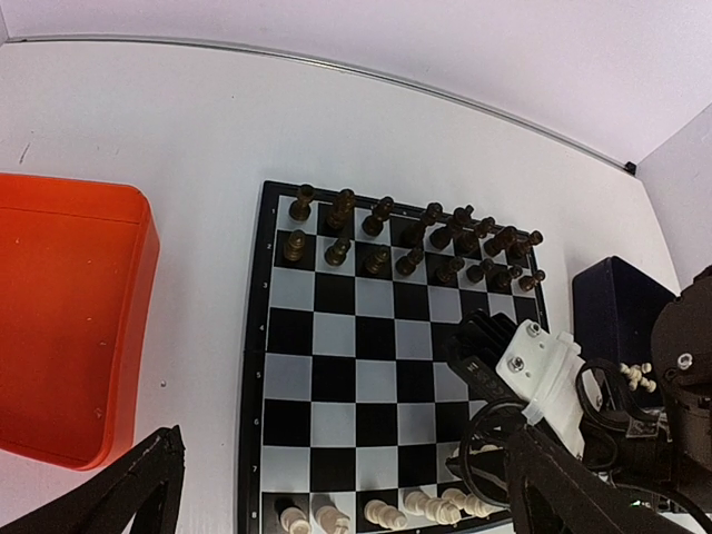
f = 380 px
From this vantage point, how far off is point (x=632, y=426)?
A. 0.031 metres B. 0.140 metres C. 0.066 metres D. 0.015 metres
B
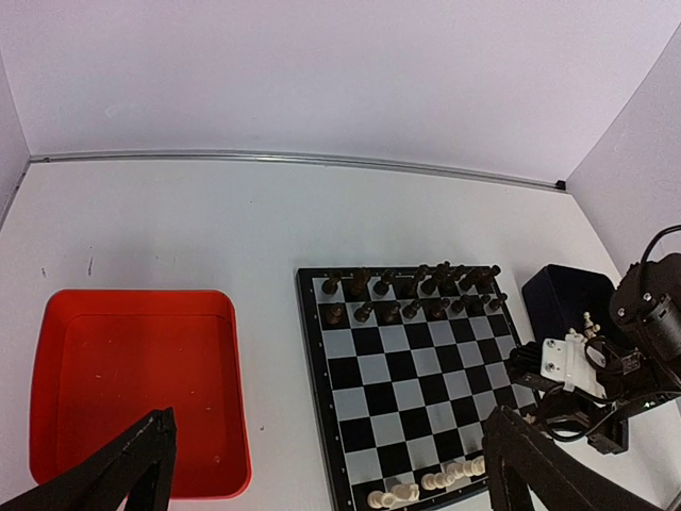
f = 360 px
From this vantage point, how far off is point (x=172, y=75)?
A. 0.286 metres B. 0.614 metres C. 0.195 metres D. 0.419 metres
D
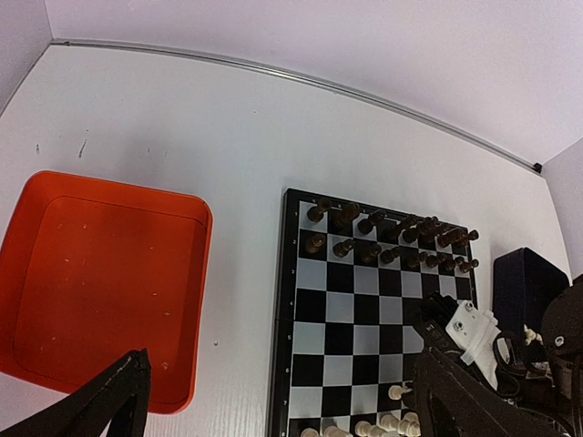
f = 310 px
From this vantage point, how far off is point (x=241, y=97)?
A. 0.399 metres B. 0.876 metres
A
